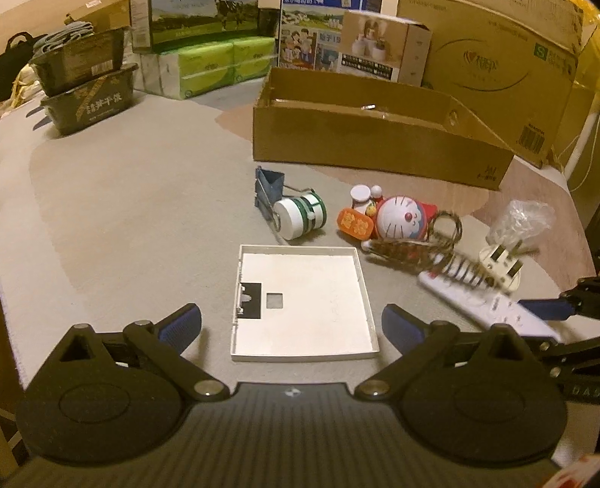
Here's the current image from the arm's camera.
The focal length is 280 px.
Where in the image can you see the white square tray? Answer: column 303, row 300
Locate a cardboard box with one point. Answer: column 375, row 145
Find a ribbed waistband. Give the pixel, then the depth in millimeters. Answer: No ribbed waistband in view, so I can't say.
